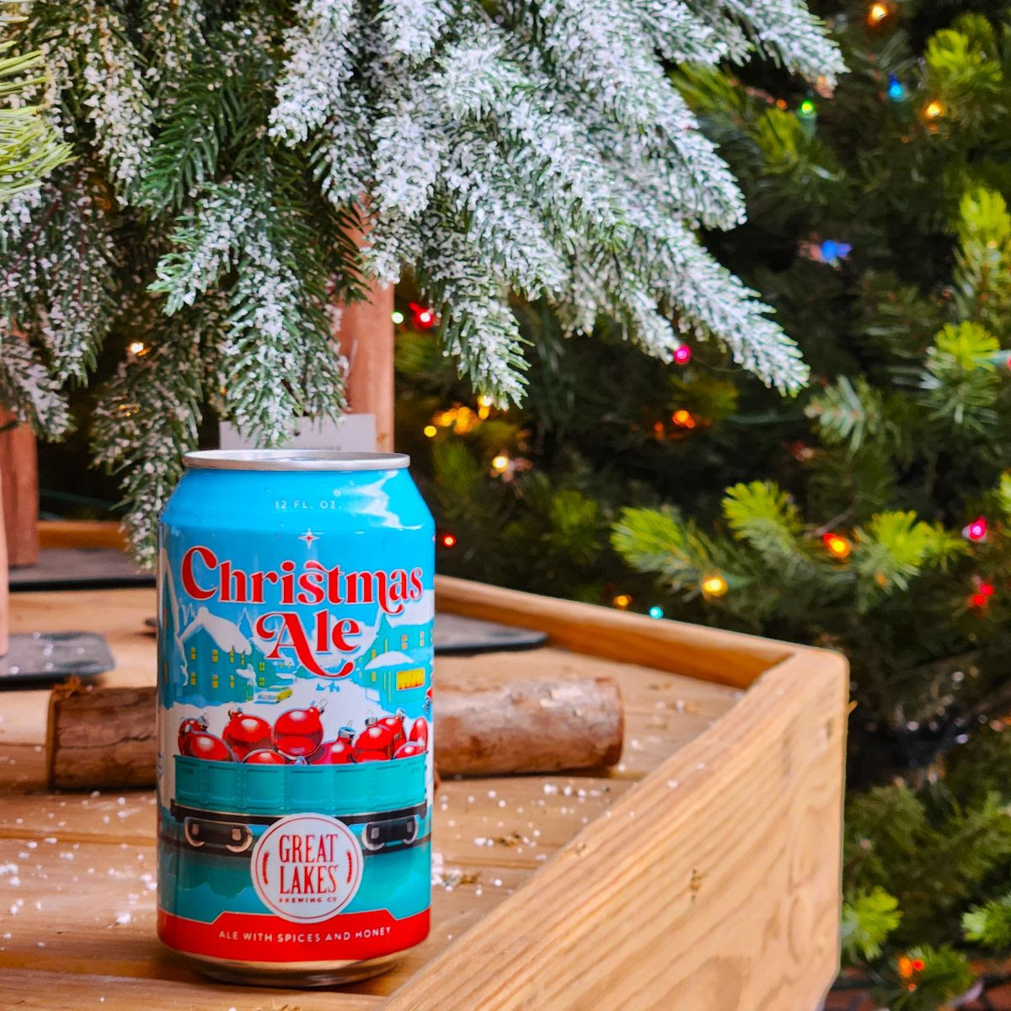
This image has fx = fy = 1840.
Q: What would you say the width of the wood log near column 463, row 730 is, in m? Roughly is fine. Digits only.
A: 0.03
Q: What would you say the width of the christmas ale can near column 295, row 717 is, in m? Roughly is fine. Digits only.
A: 0.06
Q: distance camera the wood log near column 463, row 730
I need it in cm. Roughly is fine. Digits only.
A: 61
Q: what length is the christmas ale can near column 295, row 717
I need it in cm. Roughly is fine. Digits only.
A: 12
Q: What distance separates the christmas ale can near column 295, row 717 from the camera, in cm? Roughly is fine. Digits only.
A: 42
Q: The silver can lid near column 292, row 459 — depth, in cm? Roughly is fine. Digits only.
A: 44
